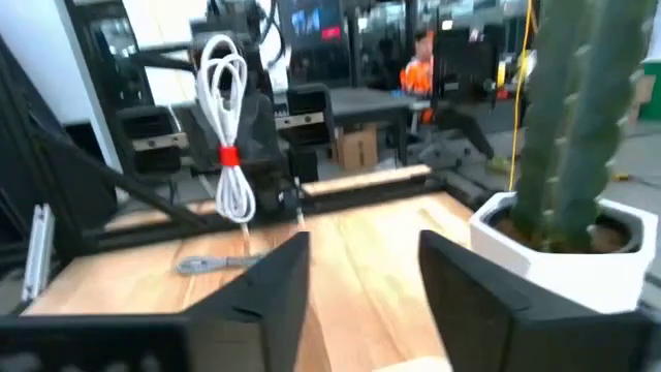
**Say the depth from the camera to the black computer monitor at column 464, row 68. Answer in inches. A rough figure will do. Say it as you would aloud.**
Eighty-nine inches.

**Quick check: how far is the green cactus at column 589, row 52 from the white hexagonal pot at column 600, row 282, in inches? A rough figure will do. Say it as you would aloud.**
Seven inches.

